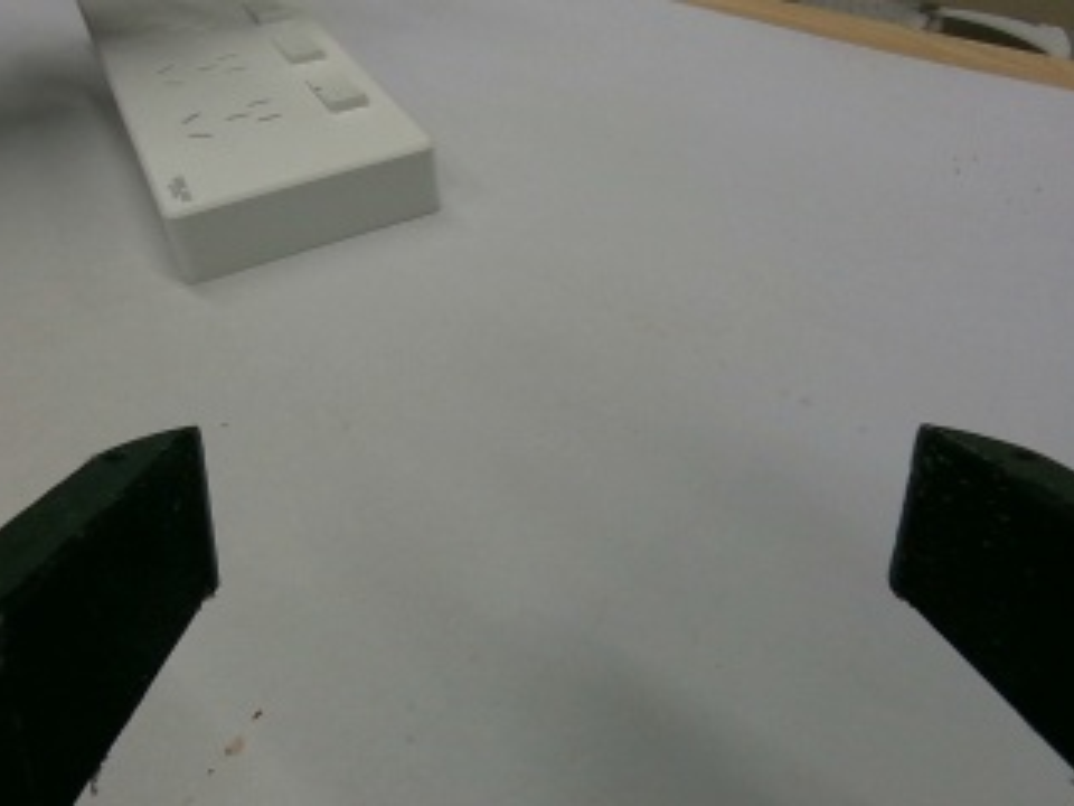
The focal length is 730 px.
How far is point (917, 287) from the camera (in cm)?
21.8
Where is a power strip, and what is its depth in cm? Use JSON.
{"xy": [280, 149], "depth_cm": 23.1}
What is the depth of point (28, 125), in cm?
29.7
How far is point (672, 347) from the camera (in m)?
0.202
